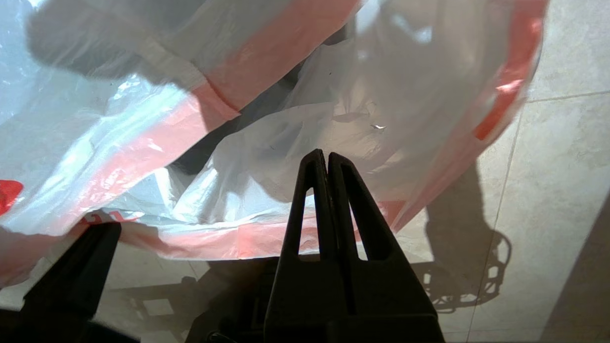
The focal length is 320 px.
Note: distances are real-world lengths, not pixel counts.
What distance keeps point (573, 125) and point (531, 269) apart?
0.328m

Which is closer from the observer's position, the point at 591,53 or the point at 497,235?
the point at 591,53

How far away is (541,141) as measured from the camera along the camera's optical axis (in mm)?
491

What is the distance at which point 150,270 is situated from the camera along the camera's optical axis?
2.264ft

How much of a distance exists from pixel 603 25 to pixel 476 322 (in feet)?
2.127

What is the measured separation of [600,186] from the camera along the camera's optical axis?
534 millimetres

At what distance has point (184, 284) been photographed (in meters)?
0.712

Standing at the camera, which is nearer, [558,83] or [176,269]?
[558,83]

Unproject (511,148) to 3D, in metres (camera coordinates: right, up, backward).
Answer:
(0.319, 0.036, -0.499)

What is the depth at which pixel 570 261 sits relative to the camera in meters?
0.635

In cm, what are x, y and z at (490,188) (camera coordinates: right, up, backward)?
(31.3, -2.9, -54.3)

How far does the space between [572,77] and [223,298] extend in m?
0.749

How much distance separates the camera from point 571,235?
59.7 cm

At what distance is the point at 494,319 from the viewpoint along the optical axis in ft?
2.464

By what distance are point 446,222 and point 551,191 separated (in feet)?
0.571

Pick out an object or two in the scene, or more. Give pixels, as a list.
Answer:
- film [260, 203]

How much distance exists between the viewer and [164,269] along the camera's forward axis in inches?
27.03

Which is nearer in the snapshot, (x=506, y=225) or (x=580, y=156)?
(x=580, y=156)
